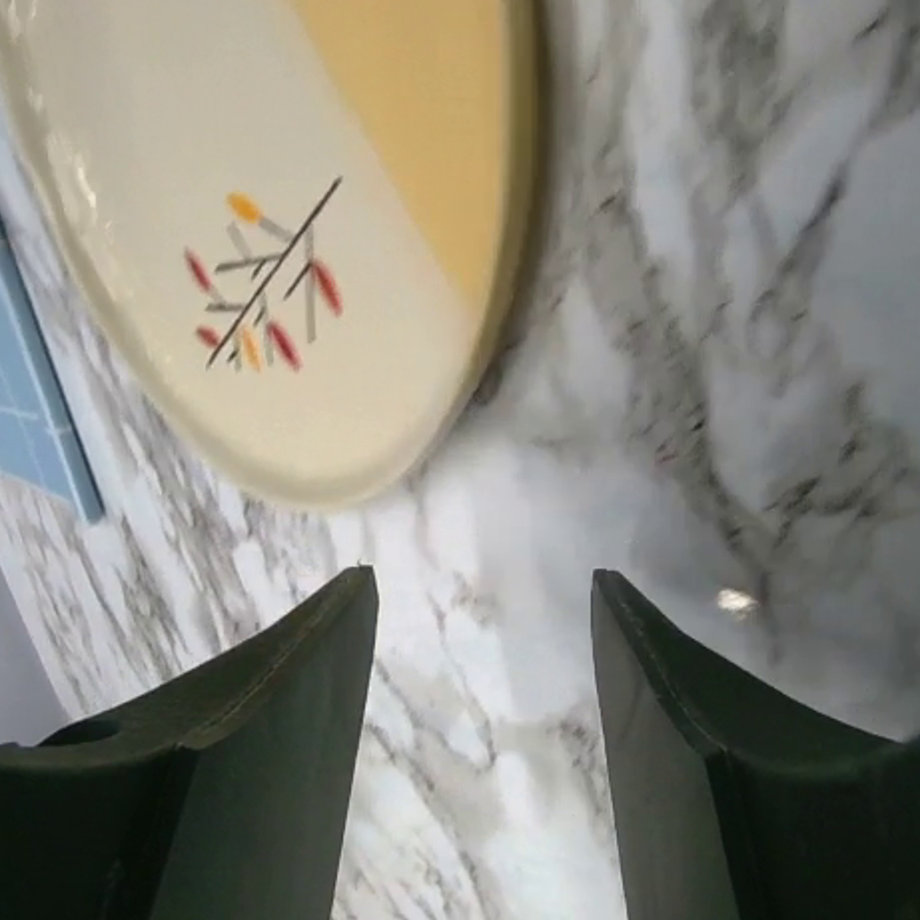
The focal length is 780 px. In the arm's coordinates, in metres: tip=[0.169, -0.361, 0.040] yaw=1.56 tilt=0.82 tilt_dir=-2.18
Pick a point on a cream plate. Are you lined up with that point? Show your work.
Cream plate: pixel (282, 184)
Going straight down, the gripper lands at: (570, 535)
Offset right in the image ≈ -0.077 m
Offset up in the image ≈ 0.067 m
Image right, in the arm's axes = (cos(yaw), sin(yaw)) = (cos(1.56), sin(1.56)) = (0.011, 1.000)
Image up, in the arm's axes = (-sin(yaw), cos(yaw)) = (-1.000, 0.011)
Move = offset right * image right + offset up * image up = -0.077 * (0.011, 1.000) + 0.067 * (-1.000, 0.011) = (-0.068, -0.076) m
New position = tip + move = (0.169, -0.361) + (-0.068, -0.076) = (0.101, -0.437) m
Length of the move = sqrt((-0.068)^2 + (-0.076)^2) = 0.102 m
Lined up (within 0.02 m)? 0.102 >= 0.02, so no
